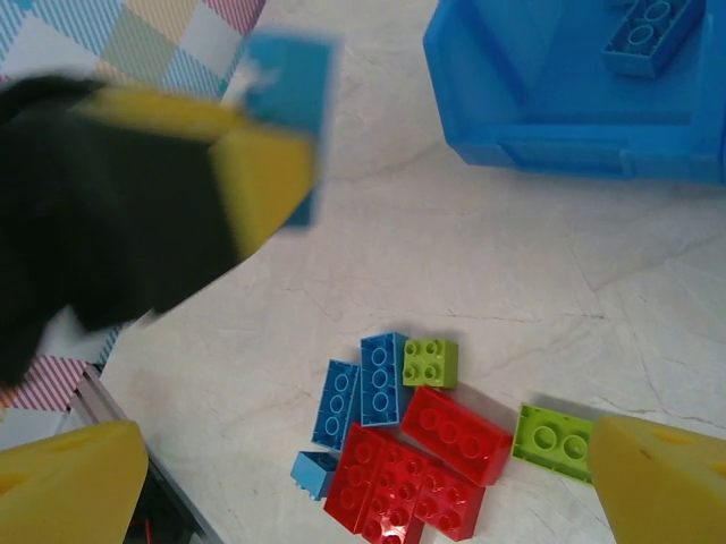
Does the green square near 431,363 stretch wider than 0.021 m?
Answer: Yes.
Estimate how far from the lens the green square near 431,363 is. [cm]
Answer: 29.7 cm.
